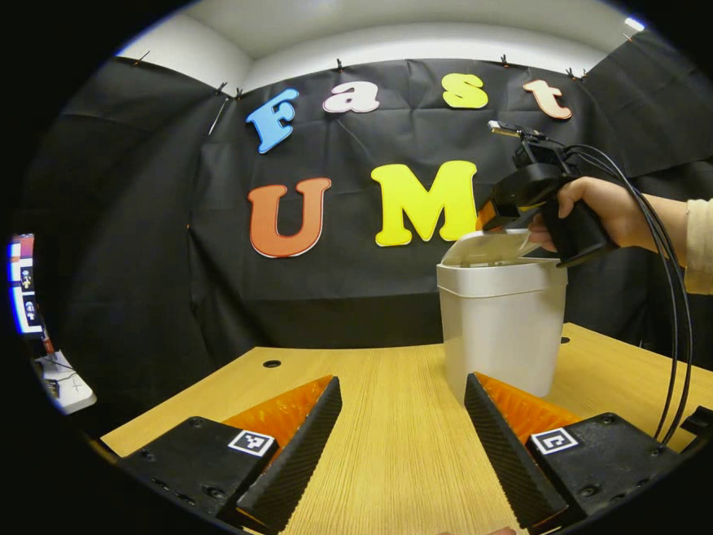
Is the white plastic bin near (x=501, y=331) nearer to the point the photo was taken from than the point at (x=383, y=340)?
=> yes
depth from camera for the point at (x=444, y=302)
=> I'd estimate 42.9 centimetres.
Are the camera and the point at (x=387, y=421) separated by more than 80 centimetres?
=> no
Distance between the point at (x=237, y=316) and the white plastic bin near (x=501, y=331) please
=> 82.3 centimetres or so.
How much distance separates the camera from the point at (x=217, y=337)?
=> 83.3 centimetres from the camera.
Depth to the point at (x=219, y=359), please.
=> It's roughly 83.2 centimetres from the lens.
